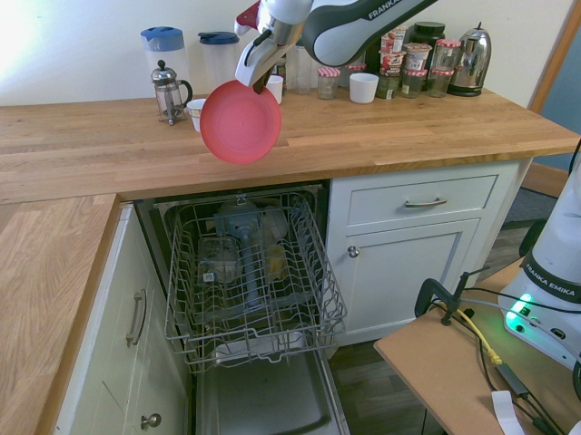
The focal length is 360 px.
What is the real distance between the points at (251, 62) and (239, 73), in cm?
4.1
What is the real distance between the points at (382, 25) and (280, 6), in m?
0.182
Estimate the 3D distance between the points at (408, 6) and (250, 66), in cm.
28.4
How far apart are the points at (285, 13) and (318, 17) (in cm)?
10.1
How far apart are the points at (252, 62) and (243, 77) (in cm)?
4.1
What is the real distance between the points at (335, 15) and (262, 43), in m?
0.172
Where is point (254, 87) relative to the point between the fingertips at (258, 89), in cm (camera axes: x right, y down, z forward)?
-0.7, 0.0, -1.2
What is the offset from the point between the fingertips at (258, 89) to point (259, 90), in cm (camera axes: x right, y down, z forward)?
0.3, 0.7, -1.4
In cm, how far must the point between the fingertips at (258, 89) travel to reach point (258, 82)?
3.5
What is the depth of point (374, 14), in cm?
50.1
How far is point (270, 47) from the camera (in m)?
0.653
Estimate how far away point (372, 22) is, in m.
0.511
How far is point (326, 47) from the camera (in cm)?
54.3
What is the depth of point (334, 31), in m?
0.524
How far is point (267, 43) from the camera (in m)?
0.650
